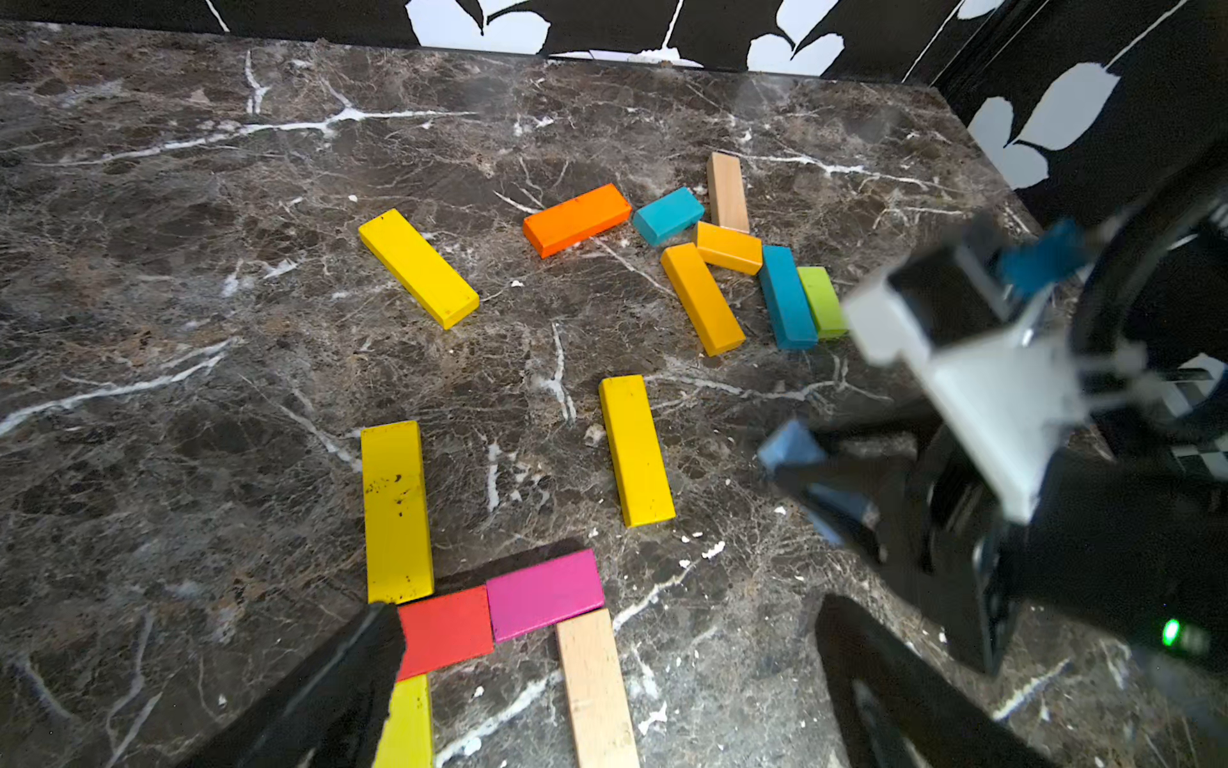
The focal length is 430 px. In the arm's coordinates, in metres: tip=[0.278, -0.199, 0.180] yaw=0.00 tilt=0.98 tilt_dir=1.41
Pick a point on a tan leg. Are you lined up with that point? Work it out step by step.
Tan leg: at (595, 685)
Spot straight below the gripper: (536, 617)
Error right in the image ≈ 0.032 m
Error up in the image ≈ -0.029 m
Image right, in the arm's axes = (cos(yaw), sin(yaw)) = (cos(0.00), sin(0.00)) = (1.000, 0.000)
Image up, in the arm's axes = (-sin(yaw), cos(yaw)) = (0.000, 1.000)
Move = error right × image right + error up × image up = 0.032 × (1.000, 0.000) + (-0.029) × (0.000, 1.000) = (0.032, -0.029) m
Target = tip + move = (0.278, -0.199) + (0.032, -0.029) = (0.310, -0.228) m
Length of the move = √(0.032² + (-0.029)²) = 0.043 m
Lined up (within 0.02 m)? 0.043 ≥ 0.02, so no
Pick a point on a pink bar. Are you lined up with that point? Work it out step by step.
Pink bar: at (544, 592)
Spot straight below the gripper: (536, 617)
Error right in the image ≈ 0.004 m
Error up in the image ≈ 0.011 m
Image right, in the arm's axes = (cos(yaw), sin(yaw)) = (cos(0.00), sin(0.00)) = (1.000, 0.000)
Image up, in the arm's axes = (-sin(yaw), cos(yaw)) = (0.000, 1.000)
Move = error right × image right + error up × image up = 0.004 × (1.000, 0.000) + 0.011 × (0.000, 1.000) = (0.004, 0.011) m
Target = tip + move = (0.278, -0.199) + (0.004, 0.011) = (0.282, -0.188) m
Length of the move = √(0.004² + 0.011²) = 0.012 m
Lined up (within 0.02 m)? 0.012 < 0.02, so yes
